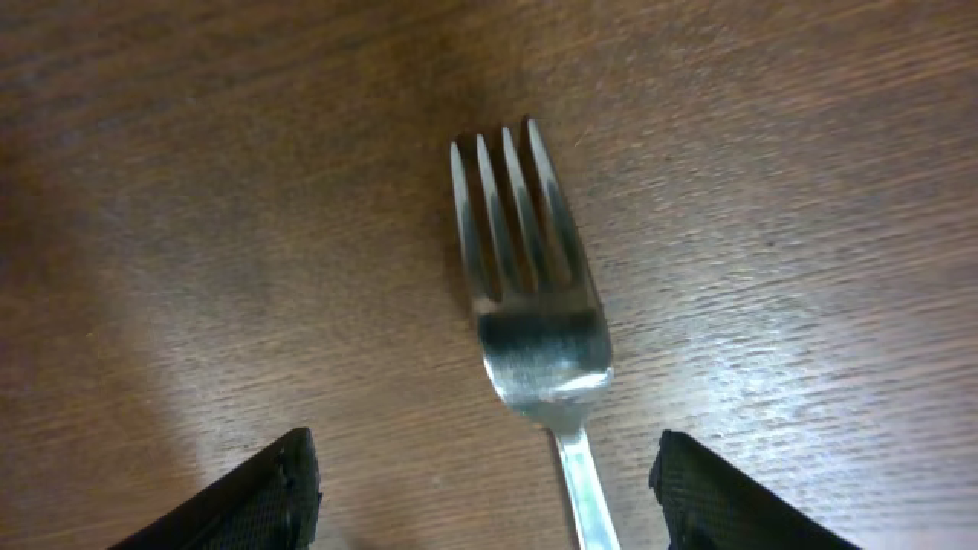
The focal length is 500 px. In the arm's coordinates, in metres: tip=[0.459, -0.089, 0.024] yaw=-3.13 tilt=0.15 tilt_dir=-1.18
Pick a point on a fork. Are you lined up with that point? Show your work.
Fork: at (541, 327)
Going straight down, the gripper lands at: (491, 378)
Offset right in the image ≈ 0.011 m
Offset up in the image ≈ 0.020 m
Image right, in the arm's axes = (cos(yaw), sin(yaw)) = (cos(-3.13), sin(-3.13)) = (-1.000, -0.012)
Image up, in the arm's axes = (-sin(yaw), cos(yaw)) = (0.012, -1.000)
Move = offset right × image right + offset up × image up = 0.011 × (-1.000, -0.012) + 0.020 × (0.012, -1.000) = (-0.011, -0.020) m
Goal = tip + move = (0.459, -0.089) + (-0.011, -0.020) = (0.448, -0.109) m
Length of the move = √((-0.011)² + (-0.020)²) = 0.023 m
Lined up (within 0.02 m)? 0.023 ≥ 0.02, so no
